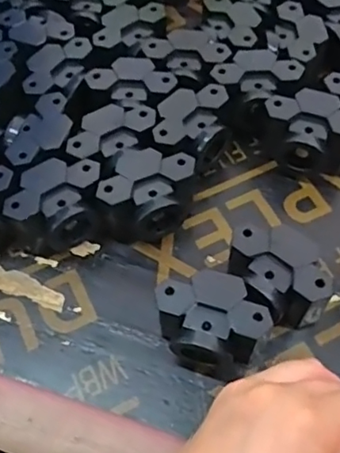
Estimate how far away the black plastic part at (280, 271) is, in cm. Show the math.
Opposite edges: (228, 272), (327, 273)
Real size: about 5.3 cm
Apparent size = sqrt((327 - 228)^2 + (273 - 272)^2) = 99 px
Focal length: about 550 px
Depth = focal length * real size / apparent size = 550 * 5.3 / 99 = 29.4 cm
